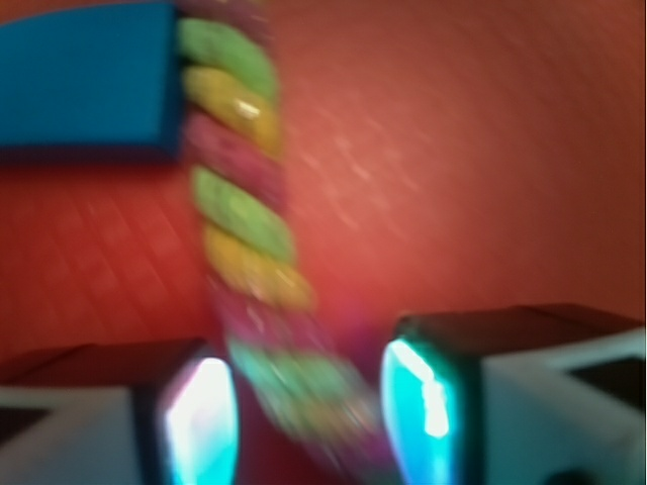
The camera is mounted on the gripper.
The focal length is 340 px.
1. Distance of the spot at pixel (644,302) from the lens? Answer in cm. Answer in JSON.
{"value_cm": 9.0}
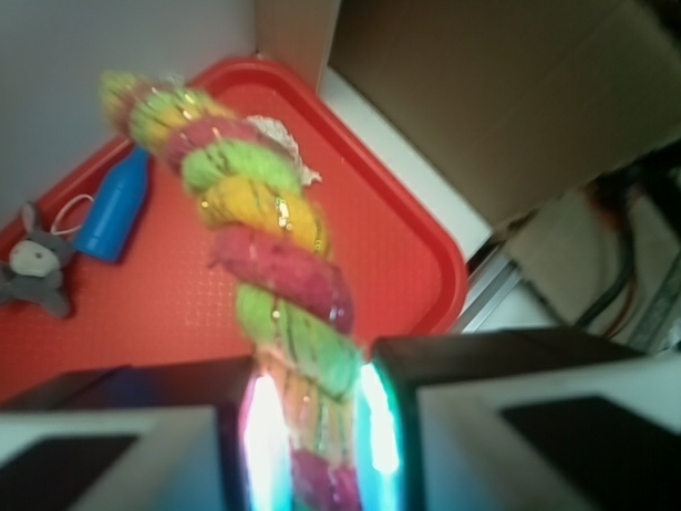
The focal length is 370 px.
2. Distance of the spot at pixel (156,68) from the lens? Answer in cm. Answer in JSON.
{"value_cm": 26.4}
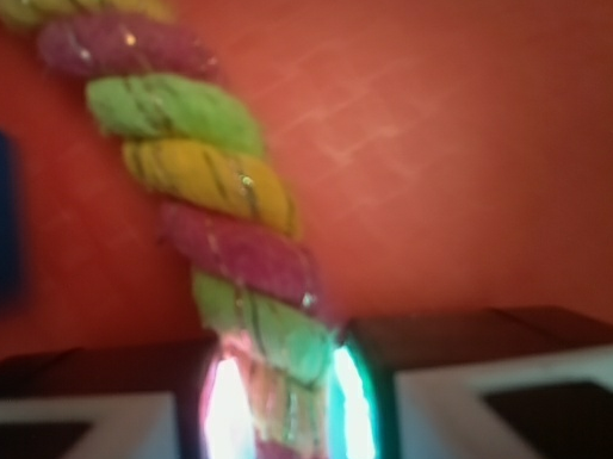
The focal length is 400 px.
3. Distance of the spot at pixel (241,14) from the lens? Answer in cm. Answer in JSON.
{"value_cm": 8.1}
